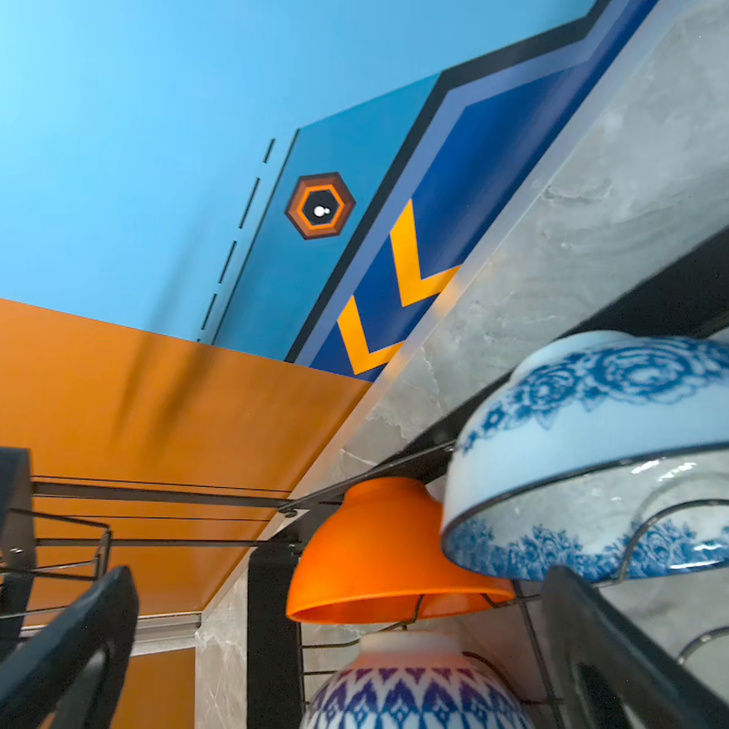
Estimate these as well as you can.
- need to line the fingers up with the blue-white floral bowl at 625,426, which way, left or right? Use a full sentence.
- The lateral correction needed for the blue-white floral bowl at 625,426 is to the right.
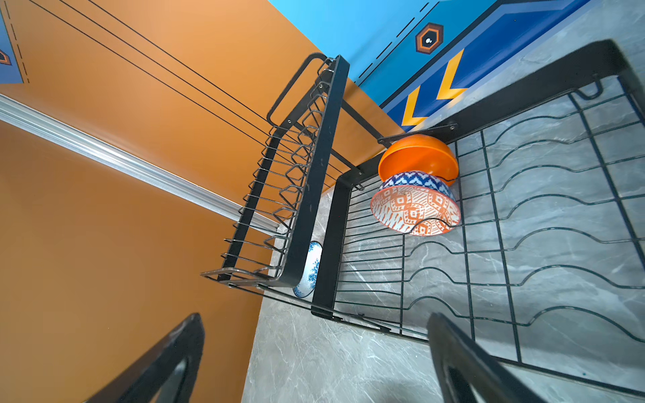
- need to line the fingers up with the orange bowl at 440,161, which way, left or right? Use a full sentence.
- The lateral correction needed for the orange bowl at 440,161 is to the right.
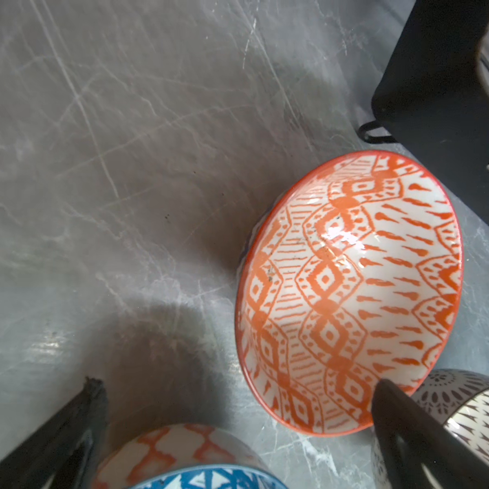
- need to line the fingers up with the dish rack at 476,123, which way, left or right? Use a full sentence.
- The lateral correction needed for the dish rack at 476,123 is to the right.
